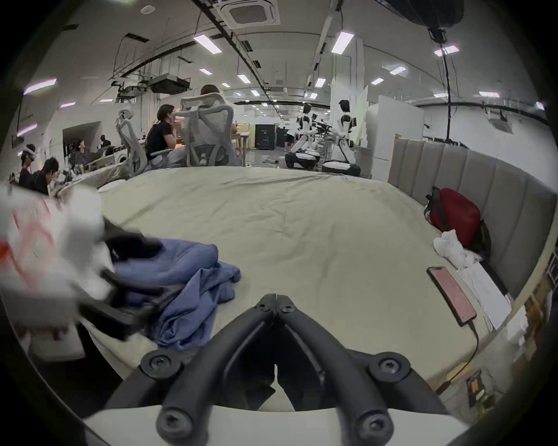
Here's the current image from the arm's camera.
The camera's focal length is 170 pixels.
[request] How far does the camera sit from the point at (396,188)?
[A] 2.9 ft
[B] 6.2 ft
[reply] [A]
[request] I'd like the distance from the camera to the point at (165,122).
[A] 4.2 ft
[B] 2.5 ft
[reply] [A]
[request] How far off is the point at (239,145) from the point at (377,110)?
[A] 25.8 ft
[B] 14.9 ft
[C] 44.8 ft
[D] 8.6 ft
[reply] [D]
[request] What's the spatial distance between the point at (350,108) and the point at (396,188)?
[A] 7.8 ft
[B] 5.3 ft
[reply] [A]
[request] Depth to the point at (260,129), please.
[A] 13.1 ft
[B] 20.9 ft
[reply] [B]
[request] Ranking the point at (299,218) and the point at (350,108) by distance from the camera, which comes out farther?
[A] the point at (299,218)
[B] the point at (350,108)
[reply] [B]
[request] Looking at this photo, what's the depth of the point at (239,145)?
[A] 2.1 ft
[B] 4.3 ft
[reply] [B]
[request] Camera distance of the point at (377,110)?
[A] 2.3 ft
[B] 4.1 ft
[C] 1.4 ft
[D] 7.0 ft
[reply] [D]
